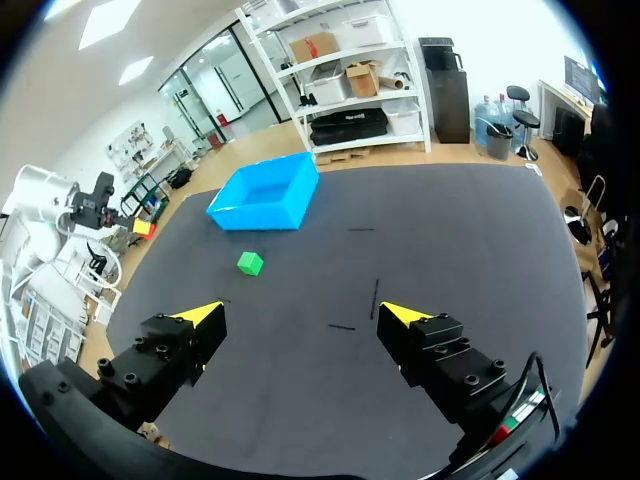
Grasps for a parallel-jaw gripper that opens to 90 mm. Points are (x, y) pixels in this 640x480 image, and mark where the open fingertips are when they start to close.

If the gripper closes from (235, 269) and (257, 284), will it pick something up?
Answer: No

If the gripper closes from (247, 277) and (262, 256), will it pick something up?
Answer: Yes

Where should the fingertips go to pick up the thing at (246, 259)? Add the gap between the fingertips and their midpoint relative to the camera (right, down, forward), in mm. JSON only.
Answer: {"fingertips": [[247, 283], [257, 251]], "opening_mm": 70, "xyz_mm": [-103, 61, 375]}

